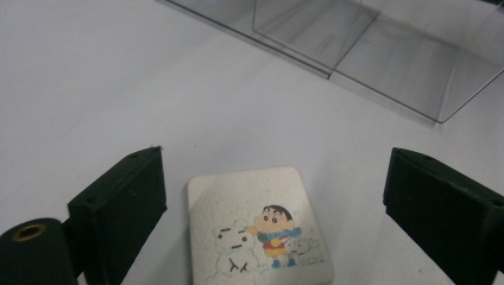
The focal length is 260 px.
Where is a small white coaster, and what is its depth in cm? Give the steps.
Pixel: (258, 246)
Opposite edges: (190, 232), (317, 225)
Apparent size = sqrt((317 - 190)^2 + (232 - 225)^2) = 127 px
True size ≈ 5.8 cm
Depth = focal length * true size / apparent size = 260 * 5.8 / 127 = 11.9 cm
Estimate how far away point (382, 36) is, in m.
0.252
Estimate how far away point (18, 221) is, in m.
0.113
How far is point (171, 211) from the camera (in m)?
0.124
